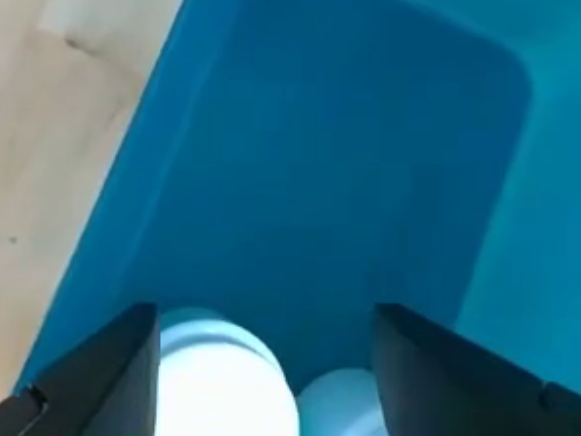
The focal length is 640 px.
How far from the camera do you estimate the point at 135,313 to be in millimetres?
99

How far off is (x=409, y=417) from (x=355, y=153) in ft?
0.43

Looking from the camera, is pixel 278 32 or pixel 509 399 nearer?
pixel 509 399

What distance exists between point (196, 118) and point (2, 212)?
6.7 cm

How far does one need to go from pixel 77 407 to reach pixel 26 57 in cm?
15.6

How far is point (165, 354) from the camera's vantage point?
0.12 metres

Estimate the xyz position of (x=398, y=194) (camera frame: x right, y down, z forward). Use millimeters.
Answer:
(35, -8, 215)

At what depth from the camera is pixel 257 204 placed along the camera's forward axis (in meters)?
0.20

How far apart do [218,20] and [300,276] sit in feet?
0.28

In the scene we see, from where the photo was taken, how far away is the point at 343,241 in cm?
21.0

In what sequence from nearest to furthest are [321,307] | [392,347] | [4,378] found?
1. [392,347]
2. [4,378]
3. [321,307]

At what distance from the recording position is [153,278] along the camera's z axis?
195 millimetres

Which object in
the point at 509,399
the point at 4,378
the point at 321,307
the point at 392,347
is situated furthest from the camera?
the point at 321,307

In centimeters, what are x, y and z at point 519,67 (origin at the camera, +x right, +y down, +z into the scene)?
(7.7, -5.2, 22.9)

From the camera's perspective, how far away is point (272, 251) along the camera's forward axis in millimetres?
204

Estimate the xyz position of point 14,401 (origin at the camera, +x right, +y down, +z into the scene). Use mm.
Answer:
(-31, 20, 67)

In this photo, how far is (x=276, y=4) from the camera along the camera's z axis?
21.1 cm

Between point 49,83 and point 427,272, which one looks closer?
point 49,83

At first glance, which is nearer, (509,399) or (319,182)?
(509,399)

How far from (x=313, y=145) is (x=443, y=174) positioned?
0.04 m

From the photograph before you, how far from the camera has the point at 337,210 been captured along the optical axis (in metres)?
0.21

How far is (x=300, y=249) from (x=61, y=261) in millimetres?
75

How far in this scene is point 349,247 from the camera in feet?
0.69
